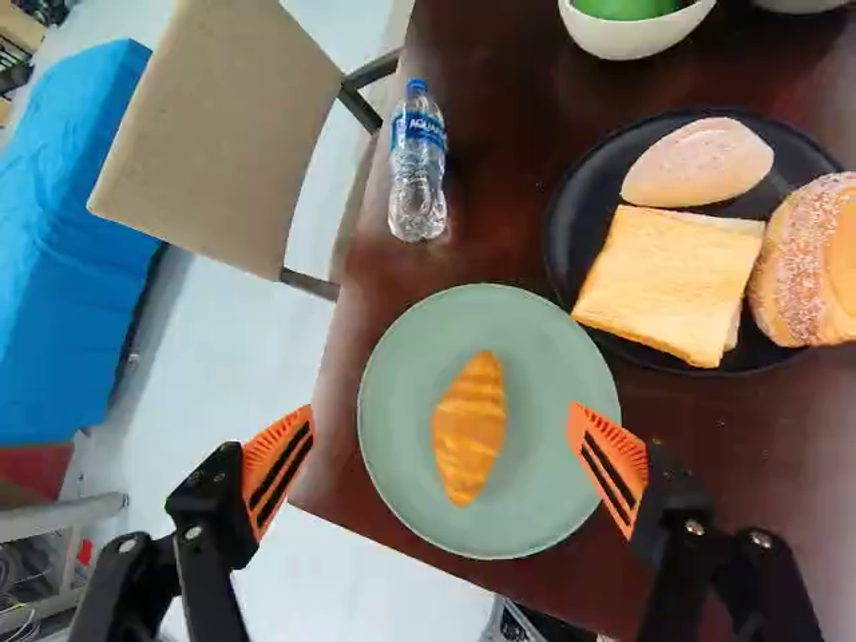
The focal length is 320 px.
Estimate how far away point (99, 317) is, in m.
1.424
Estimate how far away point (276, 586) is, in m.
1.137
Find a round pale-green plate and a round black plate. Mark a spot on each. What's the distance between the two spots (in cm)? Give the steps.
Round pale-green plate: at (549, 368), depth ≈ 30.4 cm
Round black plate: at (577, 240), depth ≈ 32.4 cm
Offset in the image plane ≈ 13.3 cm
Depth offset = 32.4 − 30.4 = 2.0 cm
Distance = √(offset in the image plane² + depth offset²) = √(13.3² + 2.0²) = 13.4 cm
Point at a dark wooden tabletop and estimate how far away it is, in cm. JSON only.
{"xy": [503, 202], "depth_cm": 36.5}
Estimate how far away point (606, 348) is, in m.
0.297
